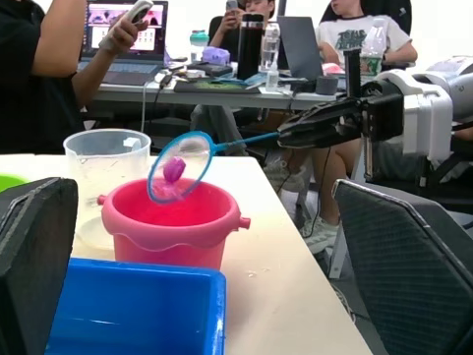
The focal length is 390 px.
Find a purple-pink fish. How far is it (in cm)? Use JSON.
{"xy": [173, 167], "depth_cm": 35.3}
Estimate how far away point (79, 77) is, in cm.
106.8
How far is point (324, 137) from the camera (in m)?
0.361
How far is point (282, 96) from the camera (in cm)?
111.7
